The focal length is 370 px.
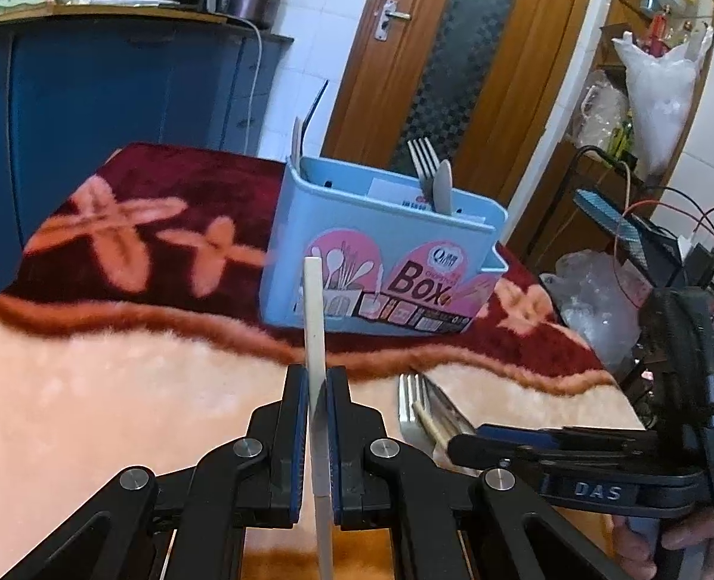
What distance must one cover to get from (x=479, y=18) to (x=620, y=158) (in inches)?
29.90

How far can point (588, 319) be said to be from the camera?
19.67 inches

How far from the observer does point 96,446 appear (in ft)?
0.449

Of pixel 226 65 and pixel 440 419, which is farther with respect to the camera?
pixel 226 65

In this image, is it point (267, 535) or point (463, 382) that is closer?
point (267, 535)

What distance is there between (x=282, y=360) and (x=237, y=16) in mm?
1369

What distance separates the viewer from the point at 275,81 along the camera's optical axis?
1.392 meters

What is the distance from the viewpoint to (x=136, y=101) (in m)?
0.647

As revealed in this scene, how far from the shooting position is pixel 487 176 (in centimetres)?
146.4

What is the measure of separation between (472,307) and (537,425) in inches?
4.53

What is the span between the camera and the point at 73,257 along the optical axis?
22.2 centimetres

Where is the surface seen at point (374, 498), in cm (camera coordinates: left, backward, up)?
(-0.5, -7.0, -4.5)

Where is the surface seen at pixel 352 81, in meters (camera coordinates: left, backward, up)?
(0.003, -1.287, 0.819)

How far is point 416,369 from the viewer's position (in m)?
0.260

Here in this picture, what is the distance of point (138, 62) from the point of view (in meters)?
0.583

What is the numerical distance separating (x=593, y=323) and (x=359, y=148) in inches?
47.04

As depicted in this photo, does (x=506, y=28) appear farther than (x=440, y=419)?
Yes
